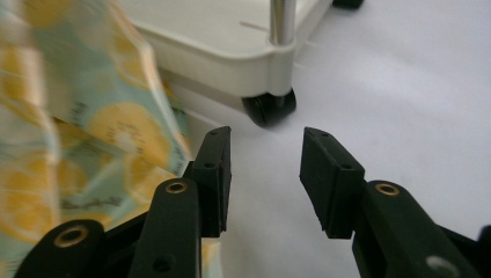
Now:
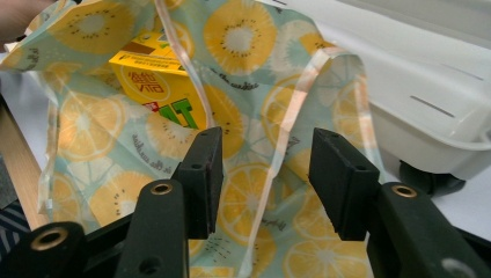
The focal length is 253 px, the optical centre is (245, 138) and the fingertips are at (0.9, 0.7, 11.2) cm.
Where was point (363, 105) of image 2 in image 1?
[135, 36]
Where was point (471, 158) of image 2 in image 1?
[268, 66]
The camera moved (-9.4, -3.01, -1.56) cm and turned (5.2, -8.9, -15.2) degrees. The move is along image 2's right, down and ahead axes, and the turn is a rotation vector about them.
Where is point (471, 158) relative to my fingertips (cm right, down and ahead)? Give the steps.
Same point in image 1: (268, 66)
Lens distortion: small
Without the rotation = (268, 66) rotated by (-5.2, 8.9, 15.2) degrees = (323, 102)
Parallax in x = 323 - 471 = -148 px
Pixels from centre = 323 - 245 = 78 px
Depth = (focal length * move right - pixels from centre * move ahead) / parallax = (253 * (-9.4) - 78 * (-1.56)) / (-148) = (-2378.2 - (-121.68)) / (-148) = -2256.52 / (-148) = 15.2 cm
Right of the camera ≈ 13.8 cm
Down from the camera ≈ 1.2 cm
Offset = (right, down, depth) - fingertips = (13.8, 1.2, 15.2) - (0.9, 0.7, 11.2) = (12.9, 0.5, 4.0) cm
Would closing now pinch that exact spot? no
